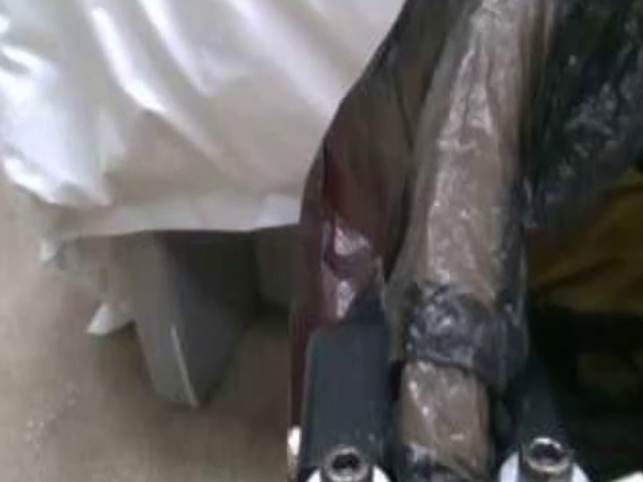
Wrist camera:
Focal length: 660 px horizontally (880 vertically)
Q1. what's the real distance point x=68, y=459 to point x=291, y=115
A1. 379 mm.

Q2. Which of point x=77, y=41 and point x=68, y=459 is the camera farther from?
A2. Point x=68, y=459.

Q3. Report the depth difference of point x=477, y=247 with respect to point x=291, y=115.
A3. -266 mm.

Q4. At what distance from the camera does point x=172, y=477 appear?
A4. 594 mm.

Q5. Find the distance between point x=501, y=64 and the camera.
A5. 122 mm.

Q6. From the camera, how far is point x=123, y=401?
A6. 657 mm.

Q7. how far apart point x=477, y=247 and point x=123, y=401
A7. 601 mm.

